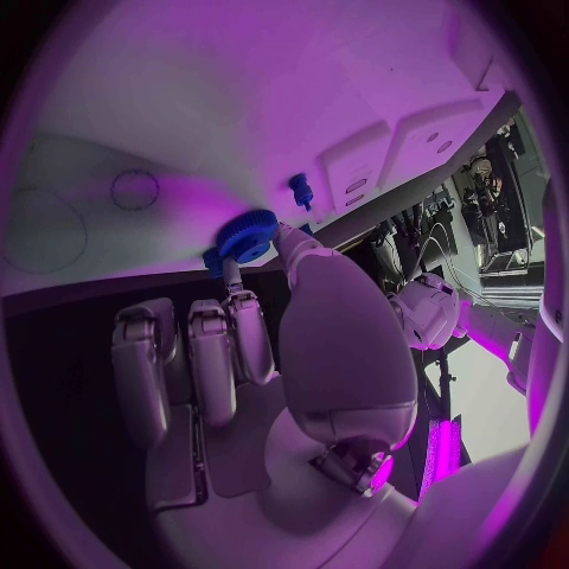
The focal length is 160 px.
Out of the spot at column 165, row 250 and the spot at column 279, row 211, the one further from the camera is the spot at column 279, row 211.
From the viewpoint of this photo, the round blue gear @ column 247, row 235 is 13.1 cm away.
The distance between the lens and the spot at column 232, row 232 is 12.3 cm.
